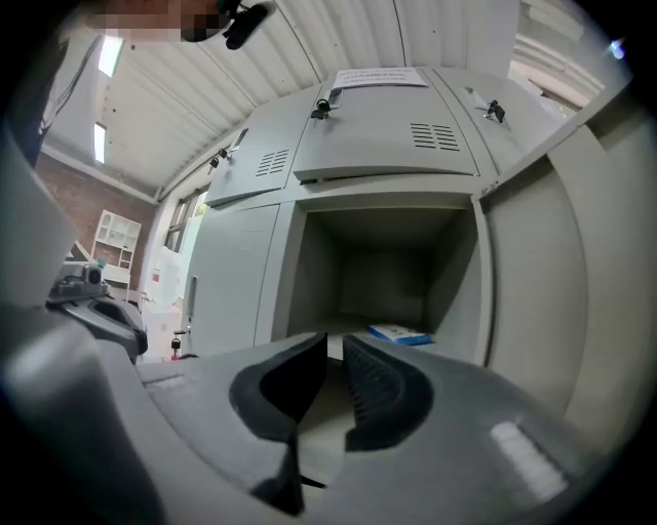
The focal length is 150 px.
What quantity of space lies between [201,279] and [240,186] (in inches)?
8.66

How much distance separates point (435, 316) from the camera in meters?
0.327

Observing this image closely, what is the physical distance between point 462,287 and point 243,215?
0.412 meters

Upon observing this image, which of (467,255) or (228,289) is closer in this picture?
(467,255)

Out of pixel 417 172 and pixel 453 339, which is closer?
pixel 417 172

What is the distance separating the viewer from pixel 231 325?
223mm

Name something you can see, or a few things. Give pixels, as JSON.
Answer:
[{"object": "locker door", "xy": [575, 287]}]

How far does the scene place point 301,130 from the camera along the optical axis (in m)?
0.278

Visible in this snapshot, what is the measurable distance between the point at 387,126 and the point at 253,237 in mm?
281

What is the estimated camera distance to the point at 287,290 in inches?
8.67

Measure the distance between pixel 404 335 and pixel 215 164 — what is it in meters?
0.566

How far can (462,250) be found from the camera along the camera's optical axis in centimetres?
21.8

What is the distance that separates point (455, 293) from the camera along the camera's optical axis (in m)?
0.236

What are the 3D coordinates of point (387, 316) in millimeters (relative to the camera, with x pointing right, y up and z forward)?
(203, -207, 512)

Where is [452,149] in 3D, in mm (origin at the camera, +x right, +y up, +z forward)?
(168, 150, 154)

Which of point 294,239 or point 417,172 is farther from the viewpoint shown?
point 294,239

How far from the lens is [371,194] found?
191 millimetres

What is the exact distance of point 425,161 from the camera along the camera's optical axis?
162 millimetres
